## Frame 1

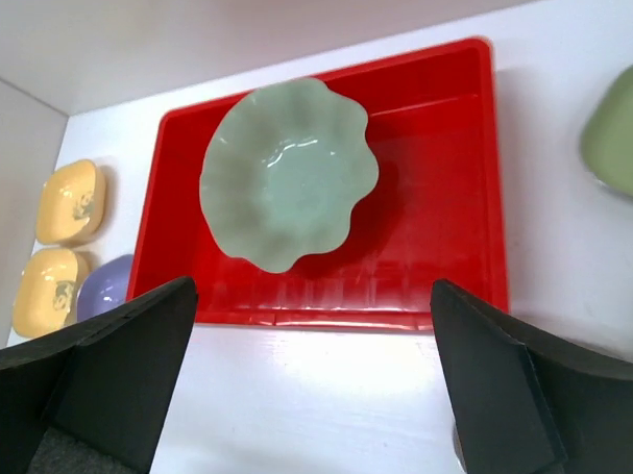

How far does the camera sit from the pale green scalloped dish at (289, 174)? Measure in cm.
51.2 cm
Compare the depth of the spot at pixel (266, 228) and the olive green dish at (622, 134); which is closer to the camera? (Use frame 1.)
the olive green dish at (622, 134)
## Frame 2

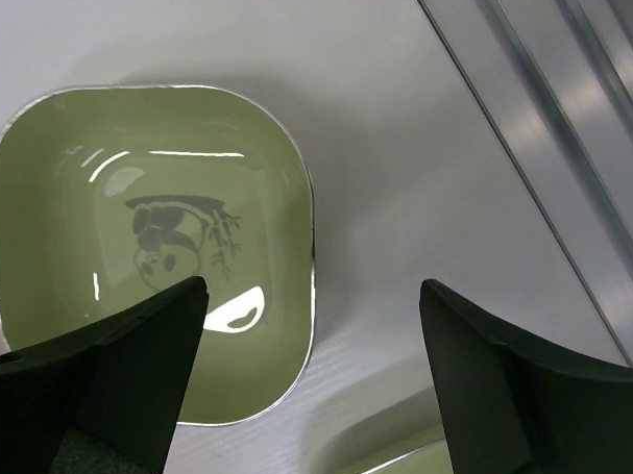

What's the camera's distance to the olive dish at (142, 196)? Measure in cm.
20.4 cm
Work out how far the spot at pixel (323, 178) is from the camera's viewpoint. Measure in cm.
19.3 cm
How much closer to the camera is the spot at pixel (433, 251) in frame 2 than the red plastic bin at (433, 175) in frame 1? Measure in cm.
26.6 cm
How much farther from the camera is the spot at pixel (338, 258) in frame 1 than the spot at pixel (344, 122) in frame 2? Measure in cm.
29.4 cm
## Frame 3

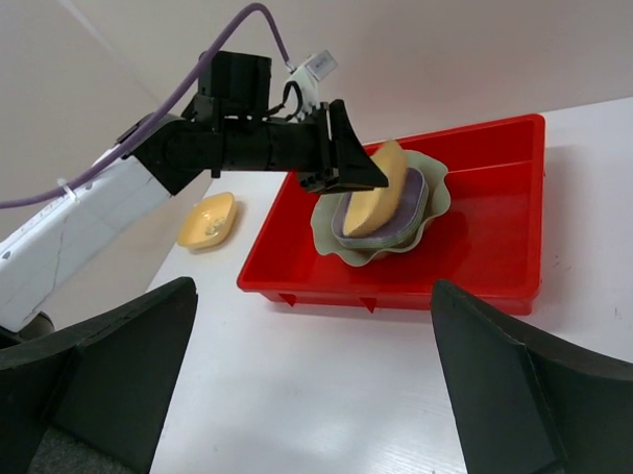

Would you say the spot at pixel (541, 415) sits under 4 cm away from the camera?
nope
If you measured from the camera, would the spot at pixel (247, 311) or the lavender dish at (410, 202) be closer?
the lavender dish at (410, 202)
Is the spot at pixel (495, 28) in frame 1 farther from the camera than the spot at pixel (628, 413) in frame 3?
yep
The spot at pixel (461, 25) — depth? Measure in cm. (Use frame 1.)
49.8 cm
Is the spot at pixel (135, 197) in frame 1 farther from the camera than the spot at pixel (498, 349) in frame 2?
yep
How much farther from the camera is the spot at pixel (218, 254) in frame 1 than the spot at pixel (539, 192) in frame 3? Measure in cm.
8.8 cm
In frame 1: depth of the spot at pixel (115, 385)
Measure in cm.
9.6 cm
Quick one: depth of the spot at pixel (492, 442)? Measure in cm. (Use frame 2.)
8.2 cm
